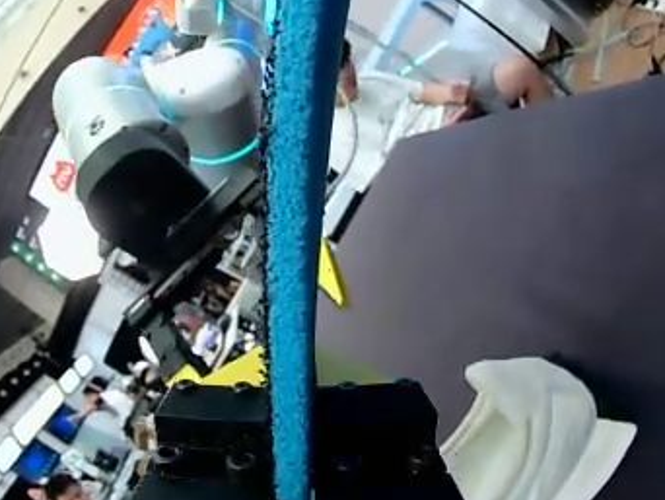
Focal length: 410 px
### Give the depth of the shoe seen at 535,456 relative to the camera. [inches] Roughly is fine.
Its depth is about 7 inches.

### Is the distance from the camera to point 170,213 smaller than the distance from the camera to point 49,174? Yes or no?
Yes.

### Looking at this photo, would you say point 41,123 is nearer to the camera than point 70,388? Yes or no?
Yes.

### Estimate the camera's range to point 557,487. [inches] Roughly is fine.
Somewhere near 7 inches.

